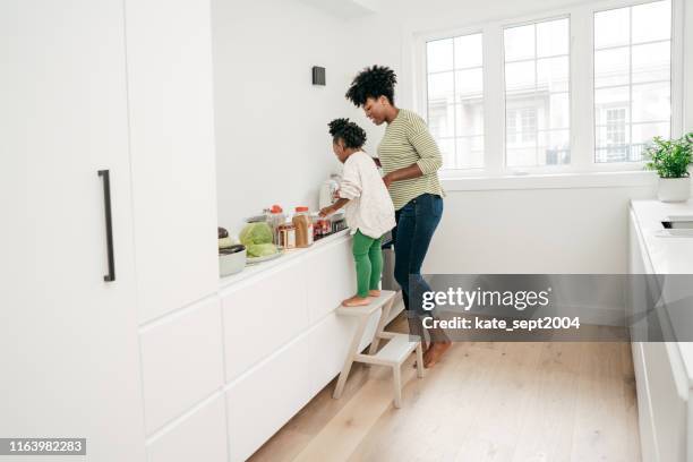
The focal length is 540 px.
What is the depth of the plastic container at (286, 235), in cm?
244.5
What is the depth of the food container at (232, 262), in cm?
194.9
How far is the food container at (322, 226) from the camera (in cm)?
273.5
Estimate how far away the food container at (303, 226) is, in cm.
249.7
